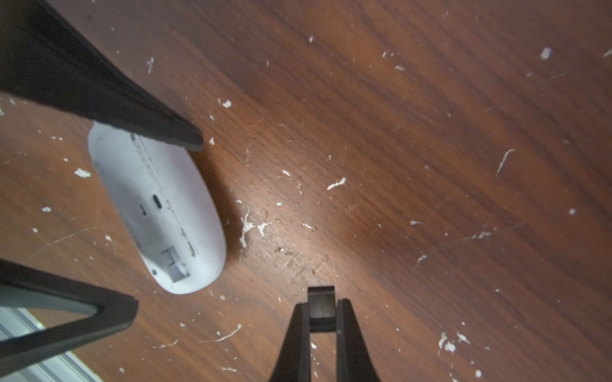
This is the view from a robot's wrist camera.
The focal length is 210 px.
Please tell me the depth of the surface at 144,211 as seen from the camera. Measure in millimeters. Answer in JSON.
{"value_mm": 124}

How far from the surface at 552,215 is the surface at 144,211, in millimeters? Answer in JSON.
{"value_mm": 227}

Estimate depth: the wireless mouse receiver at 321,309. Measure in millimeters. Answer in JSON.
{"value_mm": 87}

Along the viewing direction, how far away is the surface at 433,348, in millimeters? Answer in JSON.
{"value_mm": 136}

